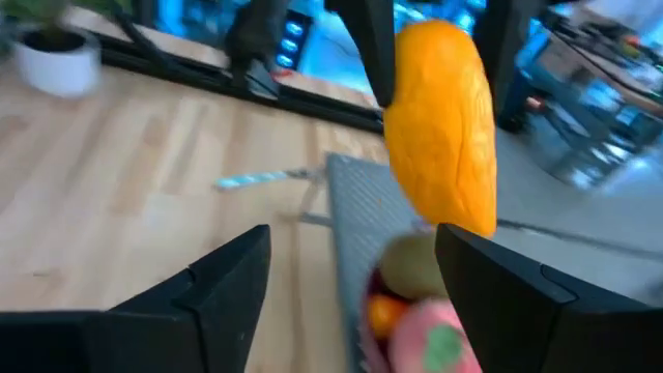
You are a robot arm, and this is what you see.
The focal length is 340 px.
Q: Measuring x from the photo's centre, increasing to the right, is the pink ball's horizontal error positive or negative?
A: positive
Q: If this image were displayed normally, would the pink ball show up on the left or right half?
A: right
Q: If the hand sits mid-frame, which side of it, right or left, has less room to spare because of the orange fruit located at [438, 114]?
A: right
